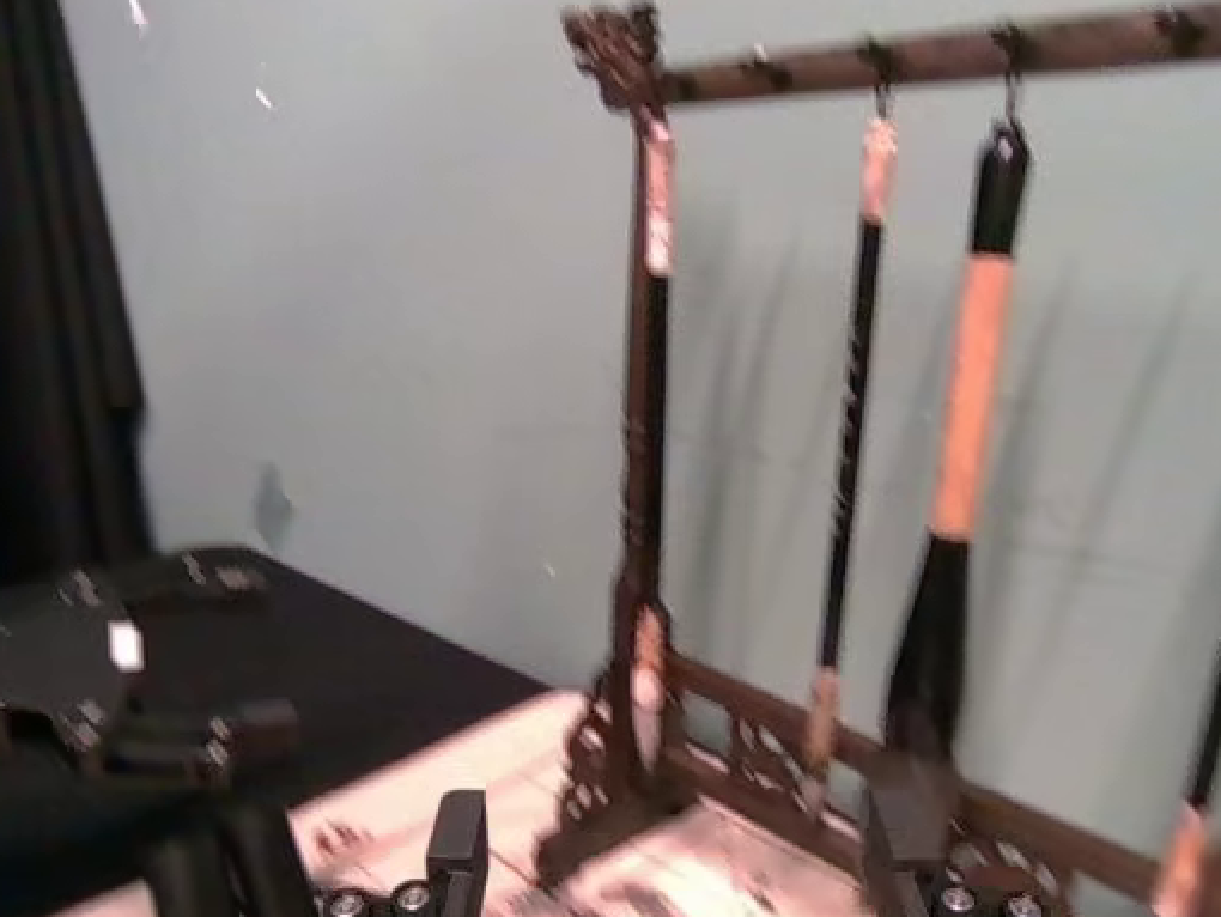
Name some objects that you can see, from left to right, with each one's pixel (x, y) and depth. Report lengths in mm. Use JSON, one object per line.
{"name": "black calligraphy brush", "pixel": [879, 135], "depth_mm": 283}
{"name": "black calligraphy brush", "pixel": [925, 688], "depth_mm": 295}

